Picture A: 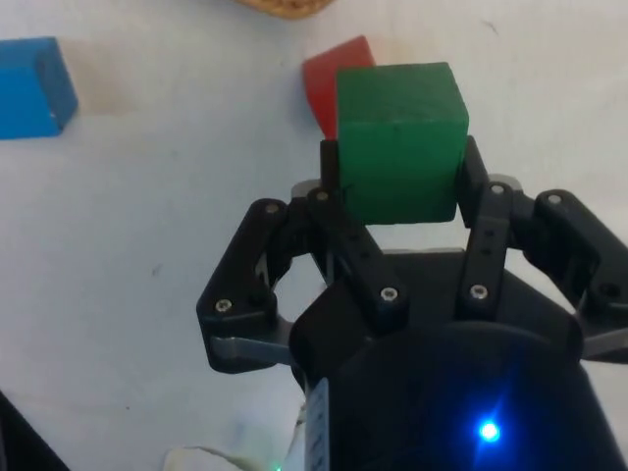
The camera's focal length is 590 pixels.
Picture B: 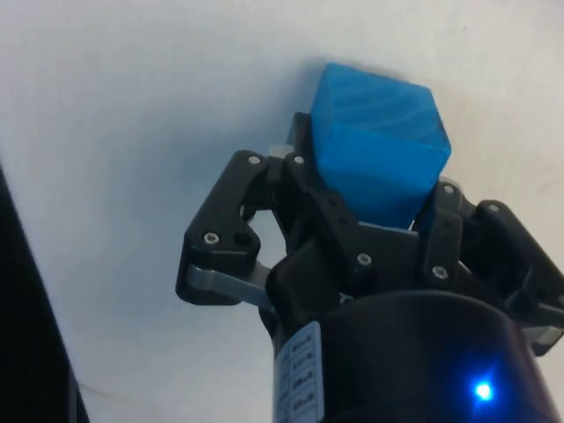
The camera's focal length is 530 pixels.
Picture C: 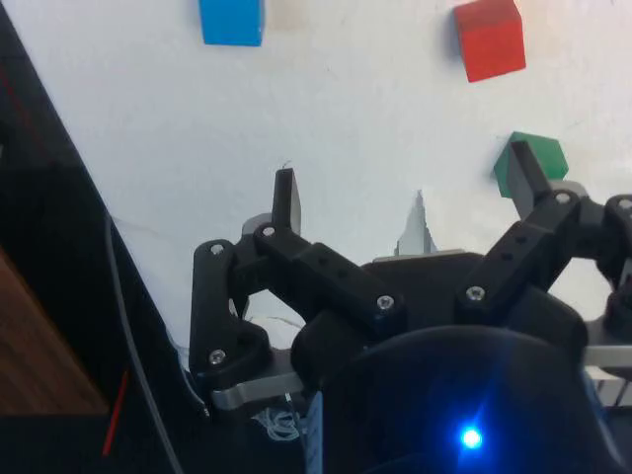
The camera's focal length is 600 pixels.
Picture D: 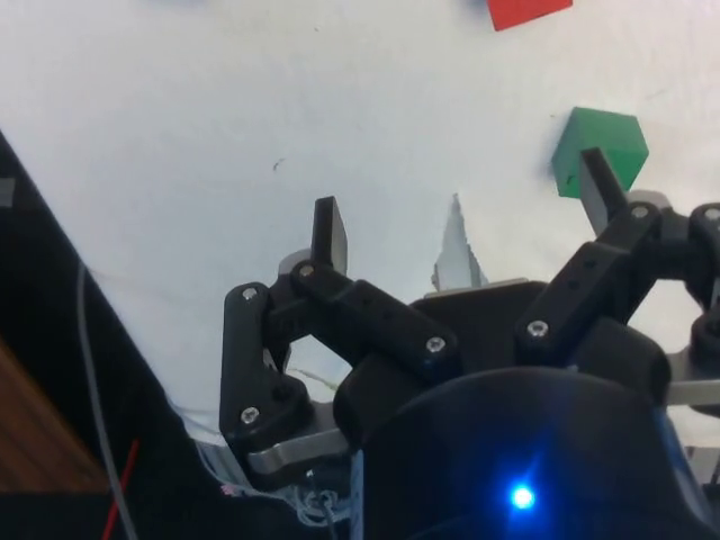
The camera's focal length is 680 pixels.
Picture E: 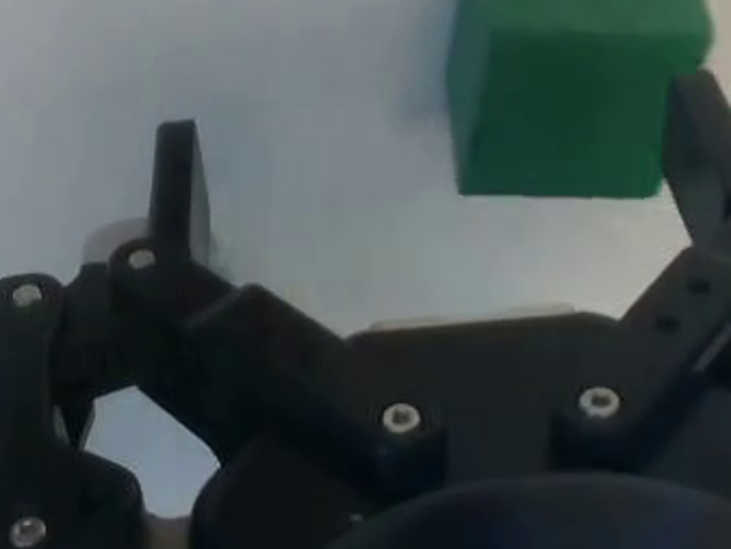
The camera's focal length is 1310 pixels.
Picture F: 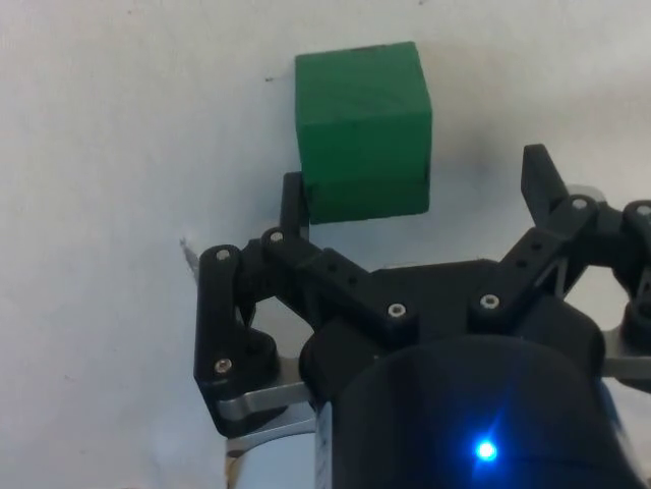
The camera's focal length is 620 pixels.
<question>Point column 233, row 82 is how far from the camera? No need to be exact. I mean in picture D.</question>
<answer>It's about 0.53 m away.</answer>
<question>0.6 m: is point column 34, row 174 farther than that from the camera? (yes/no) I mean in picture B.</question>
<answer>no</answer>
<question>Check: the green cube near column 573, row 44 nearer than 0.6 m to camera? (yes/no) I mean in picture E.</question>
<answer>yes</answer>
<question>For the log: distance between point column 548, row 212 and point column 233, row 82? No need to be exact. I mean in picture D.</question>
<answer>Roughly 0.28 m.</answer>
